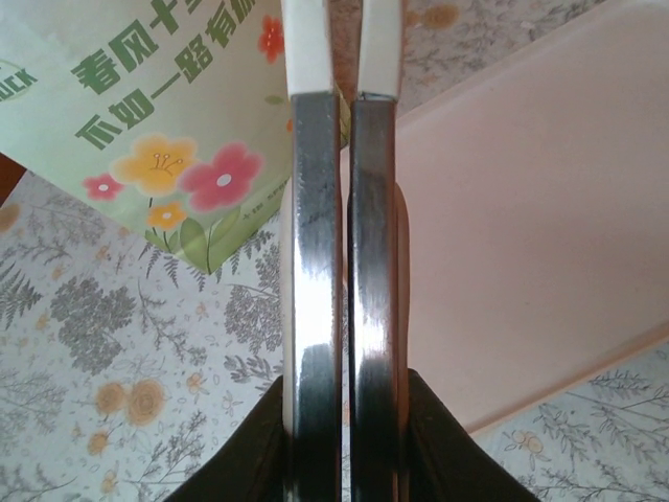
Given point (16, 97) and point (244, 382), the farther one from the lens is point (244, 382).
The vector from point (244, 382) to point (16, 97) has a length of 25 cm.
Seen from the camera, point (590, 332) lies at a depth of 28 cm.
The distance between the lens and point (89, 100) is 21 cm.
The range from the camera to point (395, 203) is 8 cm.
The depth of point (474, 254) is 33 cm.
